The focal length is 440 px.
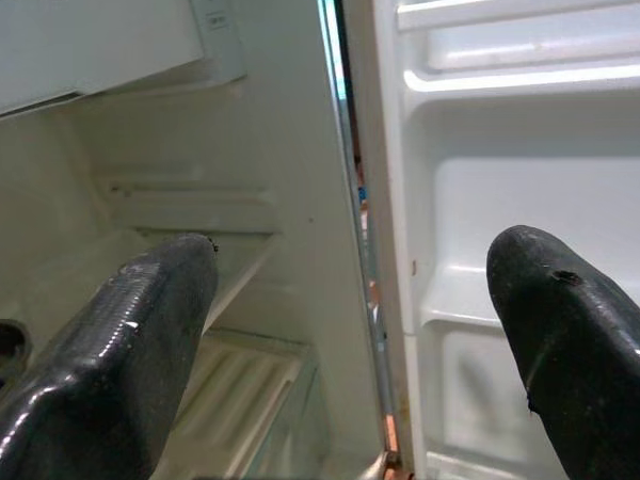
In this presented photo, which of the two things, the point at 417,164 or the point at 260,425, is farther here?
the point at 260,425

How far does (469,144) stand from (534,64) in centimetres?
8.8

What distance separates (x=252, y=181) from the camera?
467 millimetres

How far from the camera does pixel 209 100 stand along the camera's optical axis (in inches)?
16.92

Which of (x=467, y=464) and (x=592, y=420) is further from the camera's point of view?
(x=467, y=464)

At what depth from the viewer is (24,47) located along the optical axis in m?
0.228

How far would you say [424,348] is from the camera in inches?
16.42

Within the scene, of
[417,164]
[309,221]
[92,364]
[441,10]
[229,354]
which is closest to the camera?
[92,364]

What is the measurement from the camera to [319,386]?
0.617 metres

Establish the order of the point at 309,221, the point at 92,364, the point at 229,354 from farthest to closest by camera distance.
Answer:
1. the point at 229,354
2. the point at 309,221
3. the point at 92,364

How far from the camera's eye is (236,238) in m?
0.518

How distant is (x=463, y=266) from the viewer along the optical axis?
41.3 centimetres

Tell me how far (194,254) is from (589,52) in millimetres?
285

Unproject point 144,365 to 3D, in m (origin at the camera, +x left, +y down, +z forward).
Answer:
(0.026, 0.019, 0.065)

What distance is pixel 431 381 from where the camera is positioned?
1.533 ft

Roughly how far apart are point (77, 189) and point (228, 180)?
0.204 metres

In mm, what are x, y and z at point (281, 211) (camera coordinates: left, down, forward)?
(43, -31, 476)

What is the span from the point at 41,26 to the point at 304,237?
0.308 metres

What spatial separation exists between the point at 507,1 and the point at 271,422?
460mm

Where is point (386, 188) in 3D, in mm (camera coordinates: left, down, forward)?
(-50, -39, 323)

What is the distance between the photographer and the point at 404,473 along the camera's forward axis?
68.9 cm

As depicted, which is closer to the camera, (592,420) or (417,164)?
(592,420)
